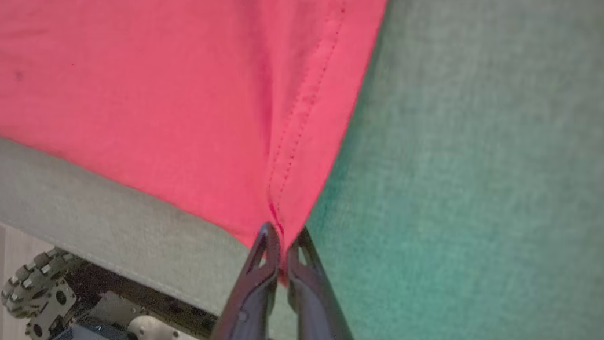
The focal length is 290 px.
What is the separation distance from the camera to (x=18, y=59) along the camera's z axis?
0.588 ft

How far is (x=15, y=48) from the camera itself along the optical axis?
0.589 feet

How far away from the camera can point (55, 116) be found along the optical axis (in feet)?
0.572

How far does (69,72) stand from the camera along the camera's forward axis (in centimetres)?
18.0

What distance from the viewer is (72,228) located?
0.202m

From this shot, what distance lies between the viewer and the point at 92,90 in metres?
0.177

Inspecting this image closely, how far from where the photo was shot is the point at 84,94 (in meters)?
0.177

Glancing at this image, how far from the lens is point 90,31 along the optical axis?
0.570 feet

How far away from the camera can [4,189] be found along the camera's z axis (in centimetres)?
21.1
